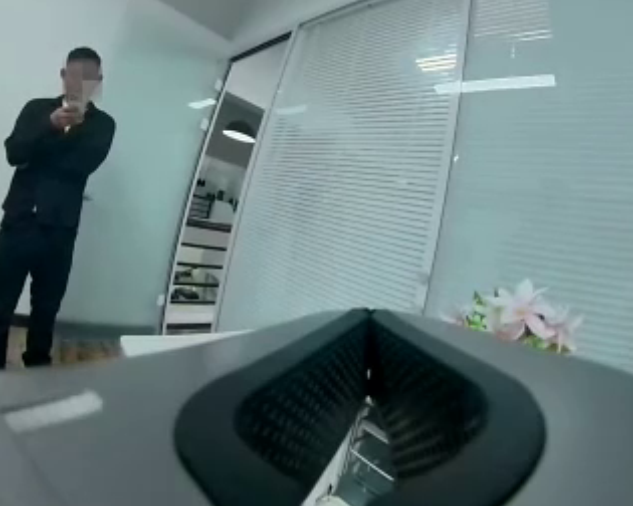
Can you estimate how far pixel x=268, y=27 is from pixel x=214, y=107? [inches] 31.1 inches
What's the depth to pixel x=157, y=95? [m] 1.960 meters
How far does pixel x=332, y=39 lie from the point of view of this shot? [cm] 128.5 centimeters
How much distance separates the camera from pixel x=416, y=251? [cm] 89.5 centimeters
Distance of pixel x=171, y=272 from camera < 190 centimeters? No
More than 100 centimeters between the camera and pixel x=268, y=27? Yes
